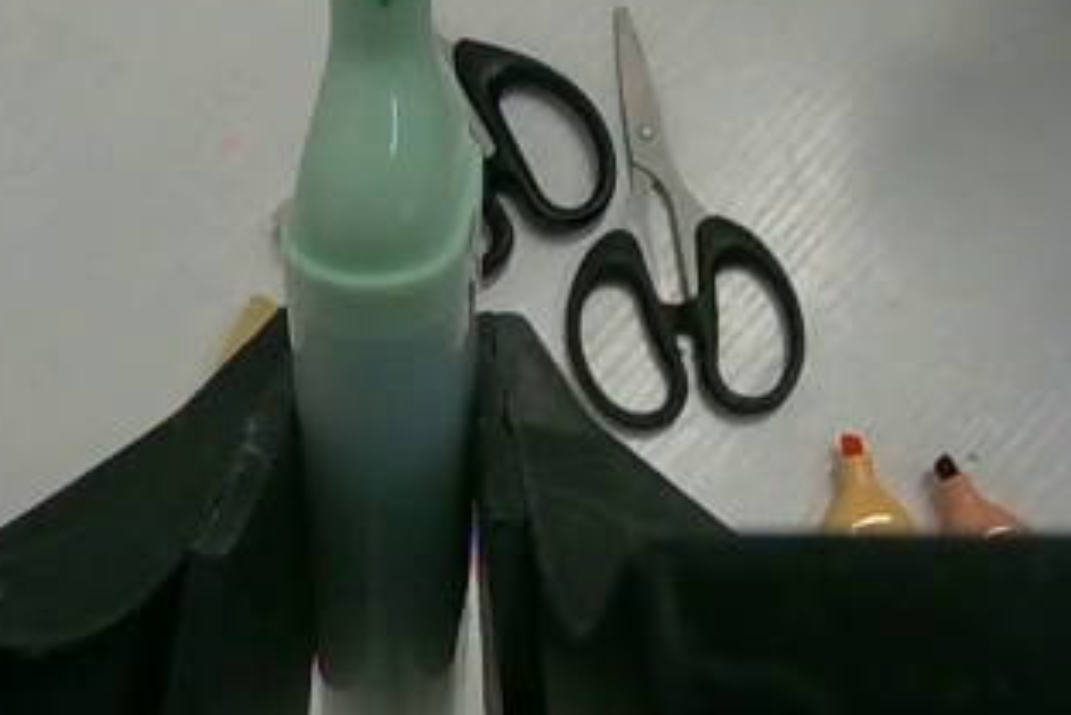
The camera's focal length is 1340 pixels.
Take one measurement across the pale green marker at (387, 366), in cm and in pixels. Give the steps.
True size ≈ 1.5 cm
Edges: (293, 362), (474, 370)
Size in pixels = √((474 - 293)² + (370 - 362)²) = 181 px
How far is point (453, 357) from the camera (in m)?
0.11
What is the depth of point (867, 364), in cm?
33.0
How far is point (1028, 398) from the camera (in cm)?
32.6
